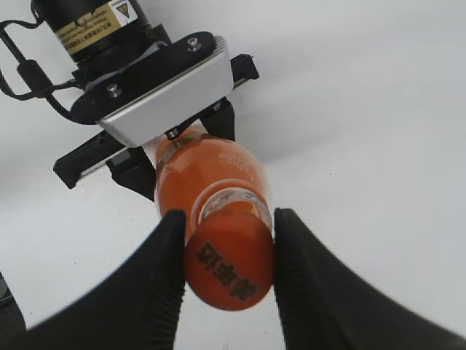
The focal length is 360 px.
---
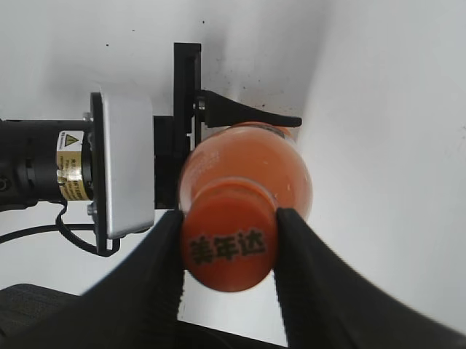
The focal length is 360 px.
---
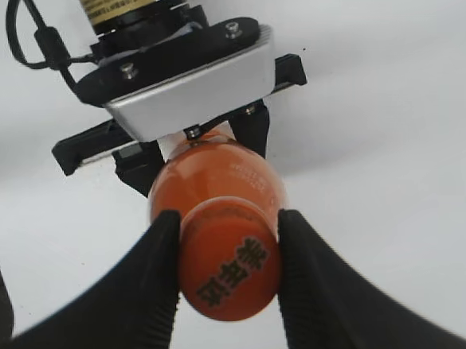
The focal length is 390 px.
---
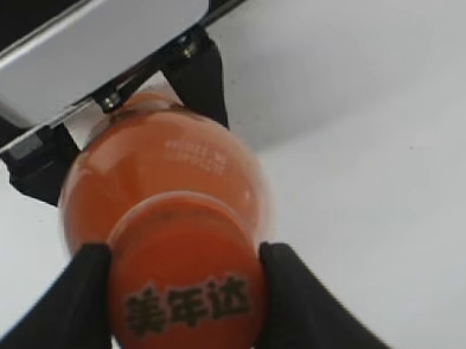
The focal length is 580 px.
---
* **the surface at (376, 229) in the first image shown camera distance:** 38.8 centimeters.
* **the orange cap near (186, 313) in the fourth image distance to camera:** 10.0 centimeters.
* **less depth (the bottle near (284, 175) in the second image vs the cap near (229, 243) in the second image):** The cap.
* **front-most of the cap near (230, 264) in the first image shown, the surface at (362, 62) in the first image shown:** The cap near (230, 264) in the first image shown.
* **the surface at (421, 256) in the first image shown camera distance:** 39.9 centimeters.
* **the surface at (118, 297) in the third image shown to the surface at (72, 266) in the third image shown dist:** 30.4 centimeters.
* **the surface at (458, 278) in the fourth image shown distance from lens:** 37.3 centimeters.
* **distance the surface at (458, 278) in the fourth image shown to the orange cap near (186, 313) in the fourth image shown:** 31.3 centimeters.
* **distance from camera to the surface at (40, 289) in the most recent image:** 34.3 centimeters.
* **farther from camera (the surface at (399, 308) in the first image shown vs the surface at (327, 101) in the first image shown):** The surface at (327, 101) in the first image shown.
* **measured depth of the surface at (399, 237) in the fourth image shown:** 36.3 centimeters.
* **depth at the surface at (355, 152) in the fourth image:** 35.0 centimeters.
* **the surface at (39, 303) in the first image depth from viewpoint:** 35.5 centimeters.
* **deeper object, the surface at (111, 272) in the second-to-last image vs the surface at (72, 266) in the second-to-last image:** The surface at (72, 266) in the second-to-last image.
